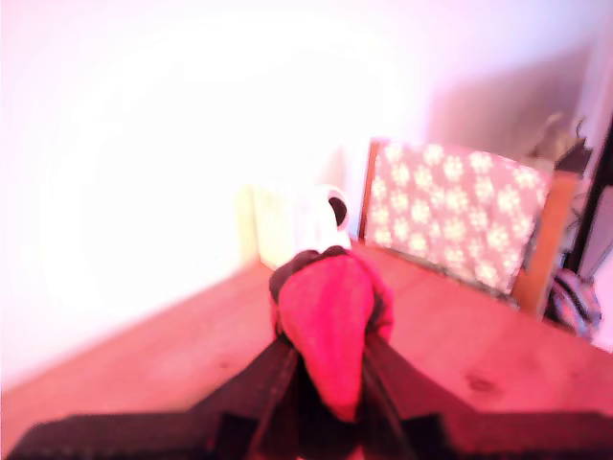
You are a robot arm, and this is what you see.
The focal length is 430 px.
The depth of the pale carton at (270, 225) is 667 millimeters.
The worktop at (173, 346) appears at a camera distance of 565 millimeters.
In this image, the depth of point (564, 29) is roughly 1210 millimeters.
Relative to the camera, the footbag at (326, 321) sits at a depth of 101 millimeters.
